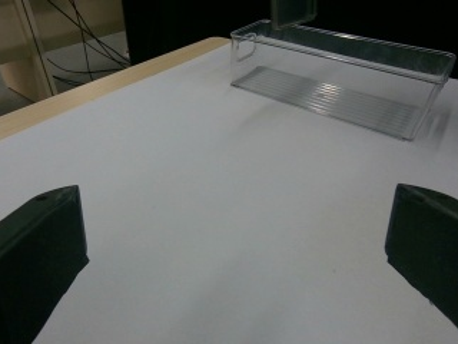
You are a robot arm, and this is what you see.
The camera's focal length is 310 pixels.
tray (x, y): x=344, y=79
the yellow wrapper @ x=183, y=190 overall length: Not visible.
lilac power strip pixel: Lilac power strip not visible.
